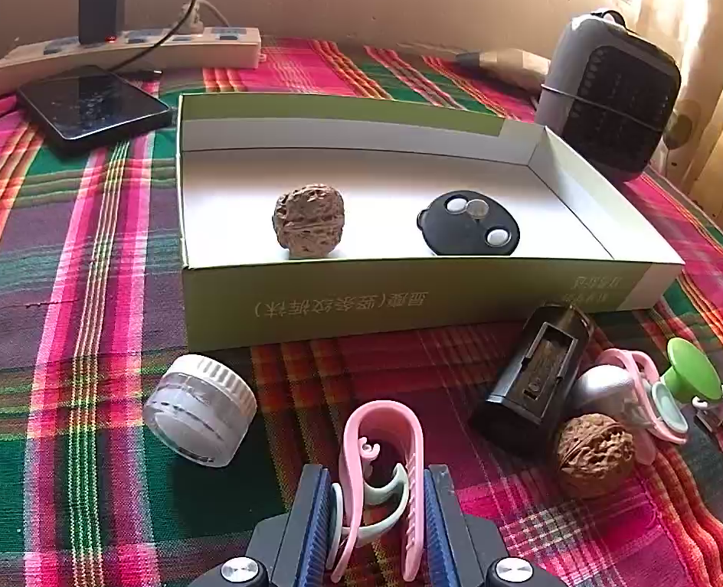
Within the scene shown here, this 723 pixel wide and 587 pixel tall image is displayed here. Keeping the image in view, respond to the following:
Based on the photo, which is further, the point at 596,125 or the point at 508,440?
the point at 596,125

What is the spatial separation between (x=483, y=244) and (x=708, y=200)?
0.912 metres

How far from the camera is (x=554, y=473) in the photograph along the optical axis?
138mm

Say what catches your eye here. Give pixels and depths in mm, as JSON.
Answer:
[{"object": "wrinkled brown walnut", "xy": [308, 220], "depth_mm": 175}, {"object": "black rectangular plastic block", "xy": [532, 381], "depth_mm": 144}, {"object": "white power strip", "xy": [130, 52], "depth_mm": 337}]

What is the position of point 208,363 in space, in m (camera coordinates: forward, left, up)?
(0.115, 0.039, -0.017)

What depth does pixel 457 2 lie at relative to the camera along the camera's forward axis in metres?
0.544

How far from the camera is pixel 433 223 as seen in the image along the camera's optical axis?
0.696ft

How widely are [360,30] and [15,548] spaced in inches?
24.33

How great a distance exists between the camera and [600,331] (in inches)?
8.07

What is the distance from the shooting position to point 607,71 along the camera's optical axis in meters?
0.300

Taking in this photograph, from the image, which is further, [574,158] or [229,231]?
[574,158]

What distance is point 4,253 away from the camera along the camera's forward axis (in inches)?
6.48

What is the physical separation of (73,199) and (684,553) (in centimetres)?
30.5

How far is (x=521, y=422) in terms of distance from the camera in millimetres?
135

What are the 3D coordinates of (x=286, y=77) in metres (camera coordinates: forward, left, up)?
(0.377, 0.065, 0.189)

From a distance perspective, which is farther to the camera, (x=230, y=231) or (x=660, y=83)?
(x=660, y=83)

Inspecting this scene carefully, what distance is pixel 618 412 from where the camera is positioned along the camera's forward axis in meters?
0.152

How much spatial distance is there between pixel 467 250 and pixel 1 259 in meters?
0.206
